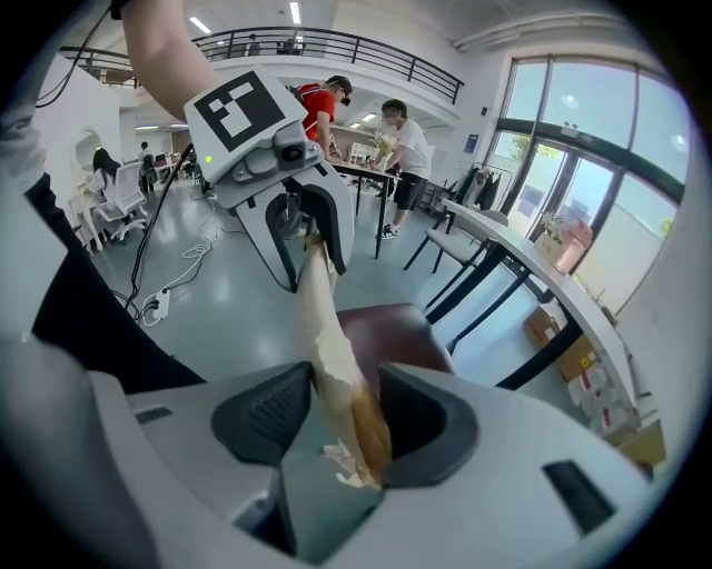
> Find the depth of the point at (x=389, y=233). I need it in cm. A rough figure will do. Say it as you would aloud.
Two hundred one centimetres.
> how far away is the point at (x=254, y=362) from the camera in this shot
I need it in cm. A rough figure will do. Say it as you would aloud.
Seventy-one centimetres.
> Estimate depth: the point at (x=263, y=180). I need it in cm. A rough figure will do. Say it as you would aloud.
Twelve centimetres.
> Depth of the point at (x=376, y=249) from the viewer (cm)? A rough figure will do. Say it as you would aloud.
One hundred fifty-five centimetres.
